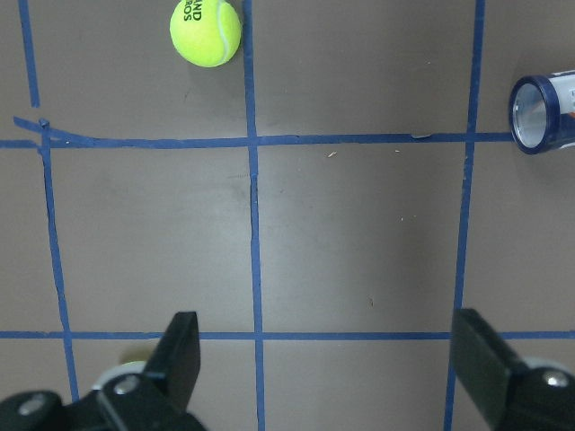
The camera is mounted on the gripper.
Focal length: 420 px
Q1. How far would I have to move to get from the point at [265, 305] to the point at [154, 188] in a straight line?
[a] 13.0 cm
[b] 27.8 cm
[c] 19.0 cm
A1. c

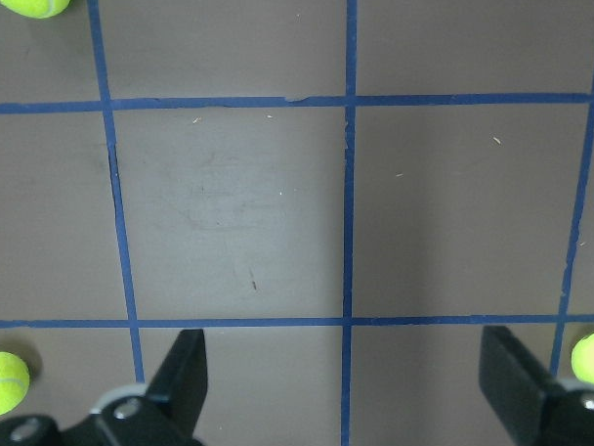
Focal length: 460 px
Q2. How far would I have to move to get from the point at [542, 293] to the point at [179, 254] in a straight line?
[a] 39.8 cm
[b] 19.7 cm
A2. a

